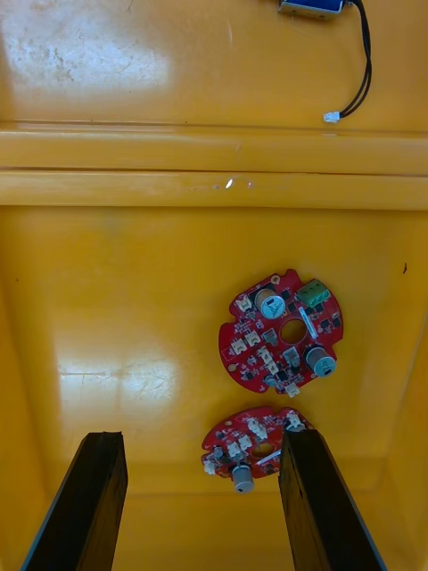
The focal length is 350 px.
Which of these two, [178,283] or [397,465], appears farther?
[397,465]

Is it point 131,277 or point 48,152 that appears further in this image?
point 131,277

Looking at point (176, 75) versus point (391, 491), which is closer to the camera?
point (176, 75)

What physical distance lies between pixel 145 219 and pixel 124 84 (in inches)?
3.02

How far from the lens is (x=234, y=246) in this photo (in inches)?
9.03

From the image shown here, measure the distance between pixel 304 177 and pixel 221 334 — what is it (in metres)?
0.122

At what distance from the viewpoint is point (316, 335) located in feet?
0.821

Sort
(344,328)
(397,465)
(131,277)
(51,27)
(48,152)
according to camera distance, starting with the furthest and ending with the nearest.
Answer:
(397,465) → (344,328) → (131,277) → (51,27) → (48,152)

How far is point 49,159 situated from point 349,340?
0.229 m

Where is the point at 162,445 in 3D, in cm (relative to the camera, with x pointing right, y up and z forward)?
(-3.6, -14.1, 29.2)

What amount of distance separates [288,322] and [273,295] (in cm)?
4.0

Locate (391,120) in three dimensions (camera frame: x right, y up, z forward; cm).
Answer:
(11.0, 9.2, 20.5)

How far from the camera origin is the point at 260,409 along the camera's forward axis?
0.861ft

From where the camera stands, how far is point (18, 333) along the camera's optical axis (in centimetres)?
24.8

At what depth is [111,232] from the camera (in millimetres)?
223

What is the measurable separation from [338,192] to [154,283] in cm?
13.1

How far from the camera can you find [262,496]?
316mm

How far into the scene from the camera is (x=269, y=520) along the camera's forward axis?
11.85 inches

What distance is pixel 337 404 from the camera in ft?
0.925

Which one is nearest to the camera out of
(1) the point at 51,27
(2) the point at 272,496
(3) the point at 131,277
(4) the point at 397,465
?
(1) the point at 51,27

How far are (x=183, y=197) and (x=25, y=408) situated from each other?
21.7 centimetres

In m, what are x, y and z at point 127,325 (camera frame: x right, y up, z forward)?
(-0.055, -0.034, 0.248)

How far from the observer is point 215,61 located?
191mm
